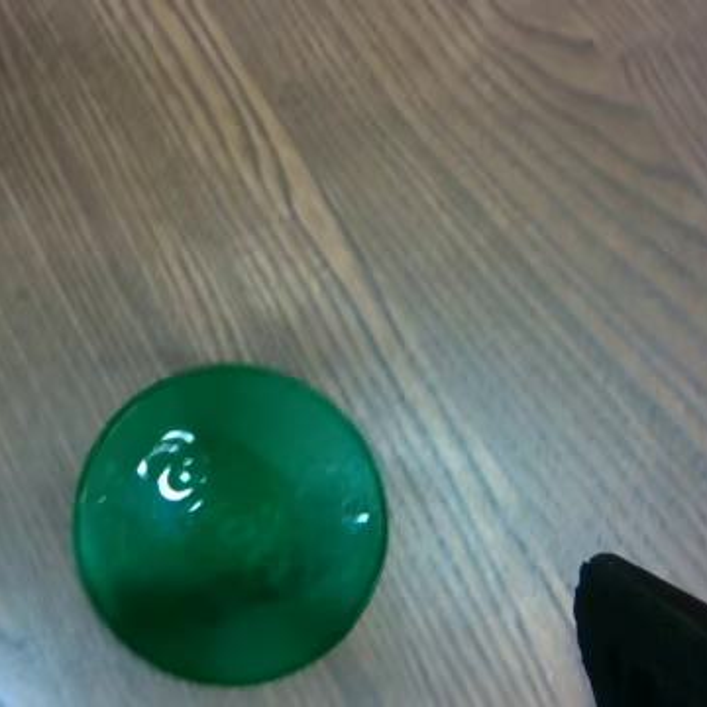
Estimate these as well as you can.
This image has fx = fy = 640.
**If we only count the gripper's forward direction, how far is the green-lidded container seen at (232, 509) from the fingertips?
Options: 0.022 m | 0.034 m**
0.034 m

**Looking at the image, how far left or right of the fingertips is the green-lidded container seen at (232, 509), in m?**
0.008 m to the left

